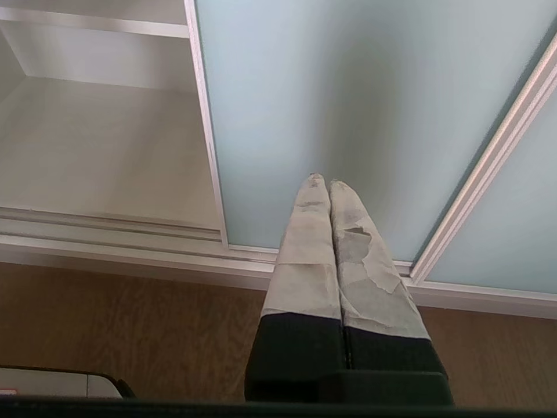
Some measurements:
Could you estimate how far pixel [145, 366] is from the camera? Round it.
approx. 70 cm
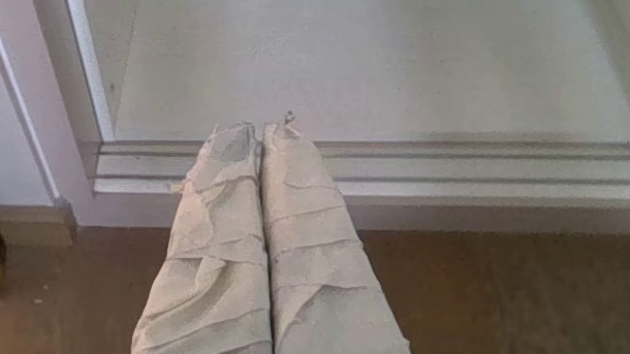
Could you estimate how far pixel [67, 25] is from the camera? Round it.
approx. 70 cm
